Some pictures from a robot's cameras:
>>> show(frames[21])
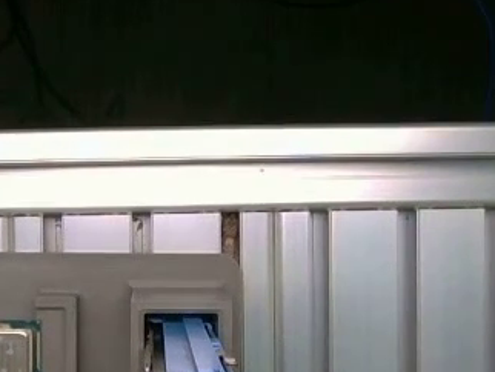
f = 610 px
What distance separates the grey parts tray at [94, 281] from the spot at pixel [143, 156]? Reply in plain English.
Around 2.4 inches, point to point.
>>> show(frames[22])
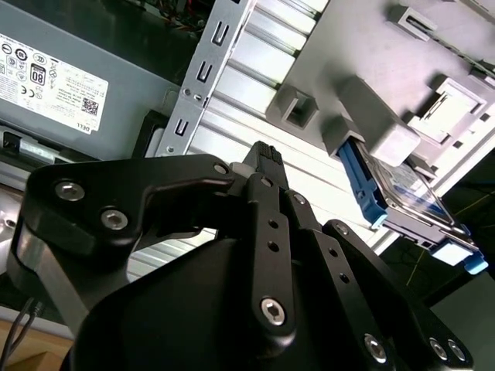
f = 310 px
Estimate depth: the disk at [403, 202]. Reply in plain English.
Roughly 9.9 inches from the viewpoint.
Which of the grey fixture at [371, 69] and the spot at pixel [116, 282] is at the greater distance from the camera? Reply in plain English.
It would be the grey fixture at [371, 69].
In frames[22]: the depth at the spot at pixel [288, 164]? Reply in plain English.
It's roughly 15.7 inches from the lens.
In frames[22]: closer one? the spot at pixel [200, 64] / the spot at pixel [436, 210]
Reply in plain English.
The closer one is the spot at pixel [200, 64].
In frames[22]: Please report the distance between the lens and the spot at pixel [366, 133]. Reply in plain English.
Its depth is about 9.6 inches.
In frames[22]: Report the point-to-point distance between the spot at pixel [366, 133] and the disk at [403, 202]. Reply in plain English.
Looks like 2.6 inches.
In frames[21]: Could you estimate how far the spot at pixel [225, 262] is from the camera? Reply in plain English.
It's roughly 10.6 inches from the lens.
